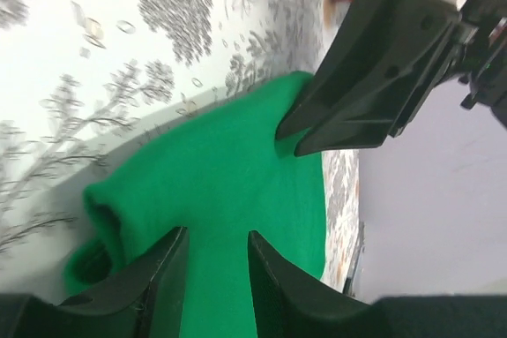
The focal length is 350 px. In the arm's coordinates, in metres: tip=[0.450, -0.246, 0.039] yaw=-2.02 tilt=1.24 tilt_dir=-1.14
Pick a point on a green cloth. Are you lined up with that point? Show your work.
Green cloth: pixel (216, 176)
Spot straight below the gripper: (166, 230)
Gap right in the picture ~ 0.025 m
Gap up in the picture ~ 0.025 m
Picture right, in the arm's axes = (cos(yaw), sin(yaw)) = (cos(-2.02), sin(-2.02)) = (-0.434, -0.901)
Picture up, in the arm's axes = (-sin(yaw), cos(yaw)) = (0.901, -0.434)
Move = gap right * picture right + gap up * picture up = 0.025 * (-0.434, -0.901) + 0.025 * (0.901, -0.434) = (0.012, -0.033) m
New position = tip + move = (0.450, -0.246) + (0.012, -0.033) = (0.462, -0.279) m
Distance to move = sqrt(0.012**2 + (-0.033)**2) = 0.035 m
Lined up (within 0.02 m)? 0.035 >= 0.02, so no
